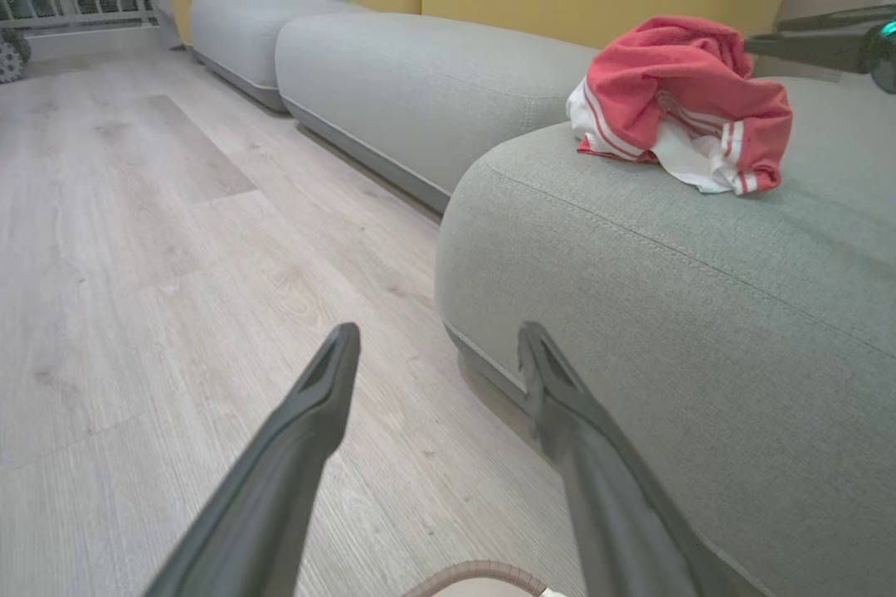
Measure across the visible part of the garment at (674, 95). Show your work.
True size ≈ 18.3 cm
Endpoints: (590, 67), (789, 134)
Size in the image = sqrt((789 - 590)^2 + (134 - 67)^2) = 210 px
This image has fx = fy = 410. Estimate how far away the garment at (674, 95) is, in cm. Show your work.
Depth = focal length * true size / size in the image = 410 * 18.3 / 210 = 35.7 cm
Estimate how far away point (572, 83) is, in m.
0.745
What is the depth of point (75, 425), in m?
0.526
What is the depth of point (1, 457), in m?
0.483
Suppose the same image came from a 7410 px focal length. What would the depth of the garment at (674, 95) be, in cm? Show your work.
Depth = focal length * true size / size in the image = 7410 * 18.3 / 210 = 645.7 cm
